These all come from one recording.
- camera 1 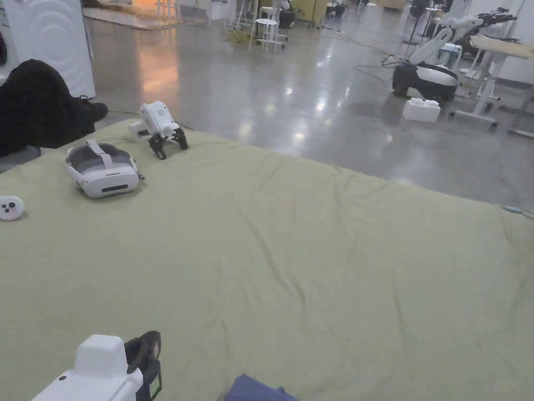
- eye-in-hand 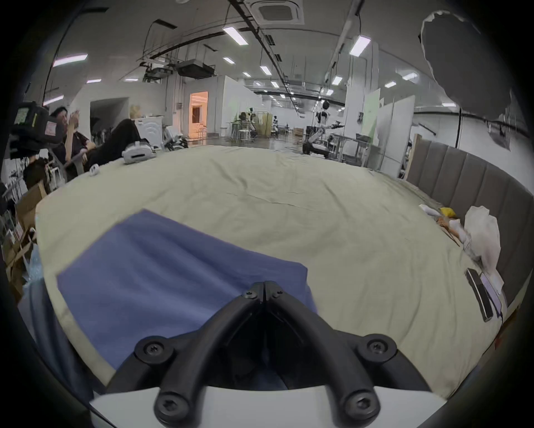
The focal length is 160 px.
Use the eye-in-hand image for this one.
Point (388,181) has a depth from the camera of 2 ft.
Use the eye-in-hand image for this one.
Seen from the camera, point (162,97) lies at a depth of 16 ft.
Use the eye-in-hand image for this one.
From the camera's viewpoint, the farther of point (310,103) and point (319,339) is point (310,103).
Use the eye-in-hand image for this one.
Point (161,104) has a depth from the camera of 16 ft.
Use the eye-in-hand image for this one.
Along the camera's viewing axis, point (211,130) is 20 ft out.
